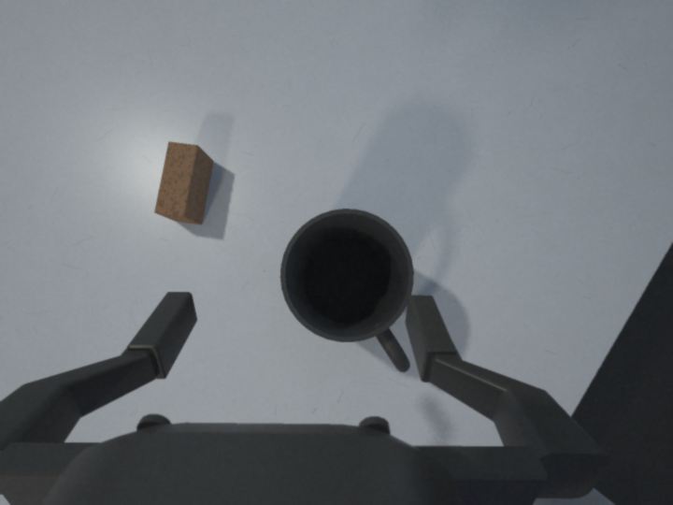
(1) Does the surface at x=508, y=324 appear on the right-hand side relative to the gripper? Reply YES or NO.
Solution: YES
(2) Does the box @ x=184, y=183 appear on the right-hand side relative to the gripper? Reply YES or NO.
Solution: NO
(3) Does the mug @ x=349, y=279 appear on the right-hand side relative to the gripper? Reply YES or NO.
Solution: YES
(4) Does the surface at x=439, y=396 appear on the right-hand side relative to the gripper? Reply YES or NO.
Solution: YES
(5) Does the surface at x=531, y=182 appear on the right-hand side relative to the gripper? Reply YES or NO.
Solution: YES
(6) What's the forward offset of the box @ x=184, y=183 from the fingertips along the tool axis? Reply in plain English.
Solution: The approach depth from the fingertips to the box @ x=184, y=183 is about 181 mm.
